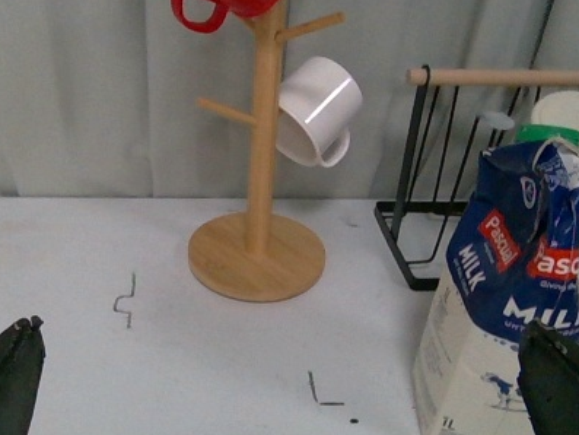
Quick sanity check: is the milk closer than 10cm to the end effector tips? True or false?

False

